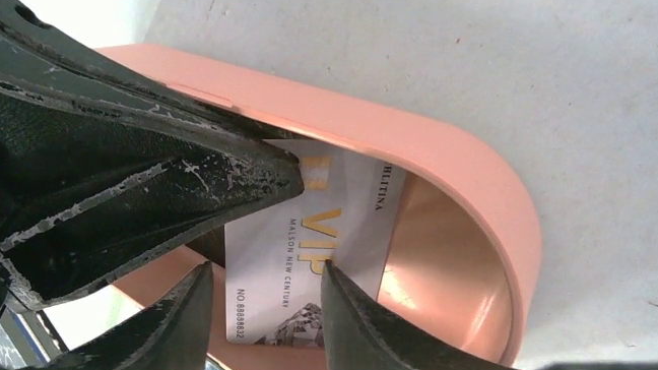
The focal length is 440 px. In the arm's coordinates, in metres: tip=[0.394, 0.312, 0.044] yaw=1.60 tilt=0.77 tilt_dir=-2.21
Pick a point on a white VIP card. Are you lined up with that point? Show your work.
White VIP card: pixel (292, 253)
Going straight down, the gripper lands at: (266, 272)
Error right in the image ≈ 0.007 m
Error up in the image ≈ 0.008 m
Image right, in the arm's axes = (cos(yaw), sin(yaw)) = (cos(1.60), sin(1.60)) = (-0.029, 1.000)
Image up, in the arm's axes = (-sin(yaw), cos(yaw)) = (-1.000, -0.029)
Move = error right · image right + error up · image up = 0.007 · (-0.029, 1.000) + 0.008 · (-1.000, -0.029) = (-0.008, 0.007) m
Goal = tip + move = (0.394, 0.312) + (-0.008, 0.007) = (0.386, 0.319) m
Length of the move = √((-0.008)² + 0.007²) = 0.011 m
Lined up (within 0.02 m)? 0.011 < 0.02, so yes
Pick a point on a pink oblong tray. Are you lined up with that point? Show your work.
Pink oblong tray: pixel (446, 152)
Going straight down, the gripper lands at: (266, 272)
Error right in the image ≈ 0.052 m
Error up in the image ≈ 0.052 m
Image right, in the arm's axes = (cos(yaw), sin(yaw)) = (cos(1.60), sin(1.60)) = (-0.029, 1.000)
Image up, in the arm's axes = (-sin(yaw), cos(yaw)) = (-1.000, -0.029)
Move = error right · image right + error up · image up = 0.052 · (-0.029, 1.000) + 0.052 · (-1.000, -0.029) = (-0.054, 0.050) m
Goal = tip + move = (0.394, 0.312) + (-0.054, 0.050) = (0.340, 0.362) m
Length of the move = √((-0.054)² + 0.050²) = 0.074 m
Lined up (within 0.02 m)? 0.074 ≥ 0.02, so no
